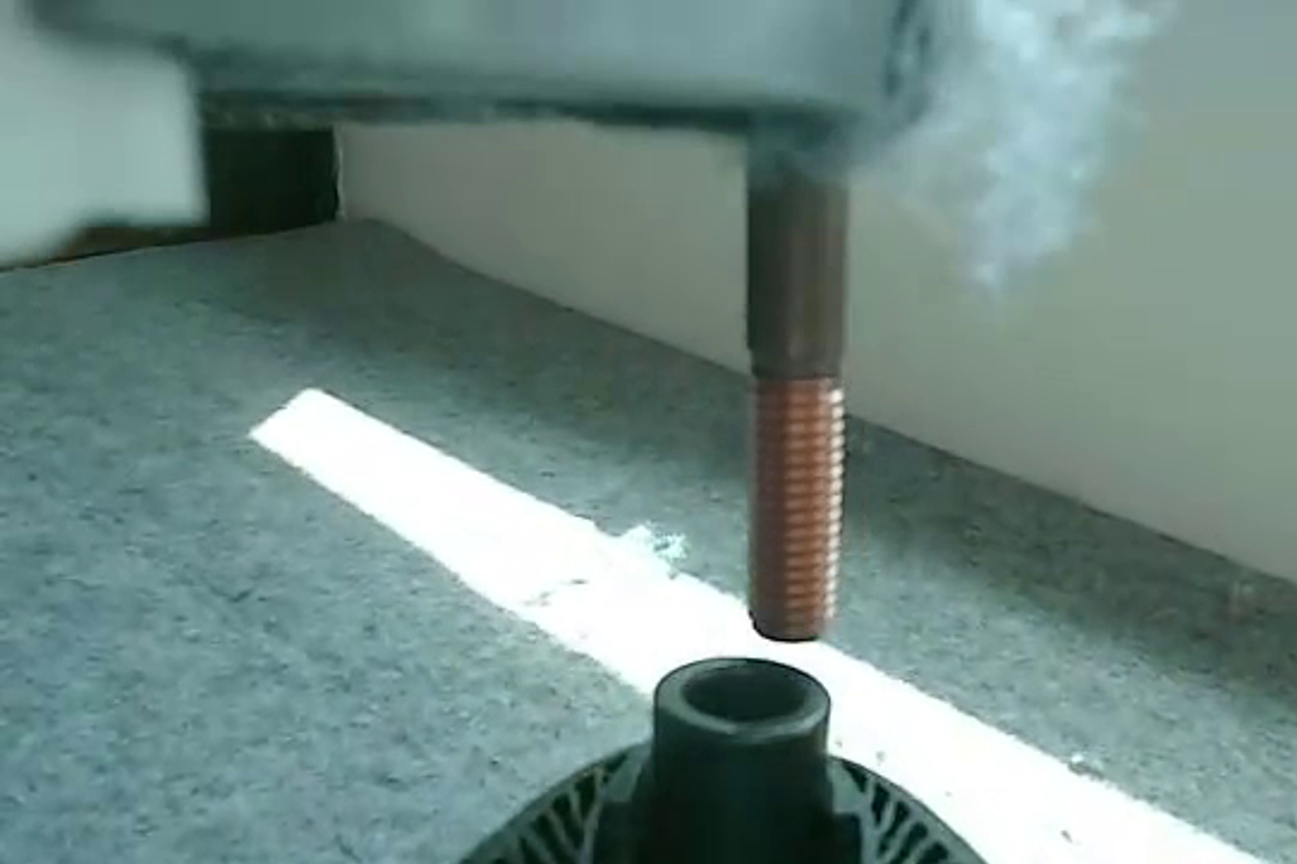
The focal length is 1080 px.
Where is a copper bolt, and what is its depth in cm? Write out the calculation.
Location: (795, 307)
Endpoints: (792, 640), (797, 176)
Apparent span = √((797 - 792)² + (640 - 176)²) = 464 px
Actual span ≈ 4.7 cm
Distance from the camera = focal length × actual span / apparent span = 1080 × 4.7 / 464 = 10.9 cm
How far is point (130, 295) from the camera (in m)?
0.57
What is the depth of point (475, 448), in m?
0.47
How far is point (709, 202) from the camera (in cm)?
55.2
